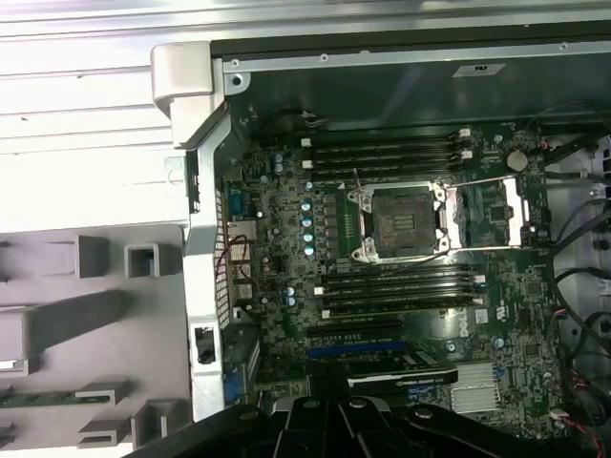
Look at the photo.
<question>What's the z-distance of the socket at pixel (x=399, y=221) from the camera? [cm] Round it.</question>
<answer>36 centimetres</answer>
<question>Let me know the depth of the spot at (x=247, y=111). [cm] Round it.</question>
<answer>28 centimetres</answer>
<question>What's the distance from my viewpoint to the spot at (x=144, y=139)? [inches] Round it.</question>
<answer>15 inches</answer>
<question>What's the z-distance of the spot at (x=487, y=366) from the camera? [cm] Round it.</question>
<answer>35 centimetres</answer>
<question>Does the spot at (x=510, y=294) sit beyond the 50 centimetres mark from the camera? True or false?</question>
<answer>false</answer>
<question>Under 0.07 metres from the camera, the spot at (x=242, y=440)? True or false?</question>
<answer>false</answer>
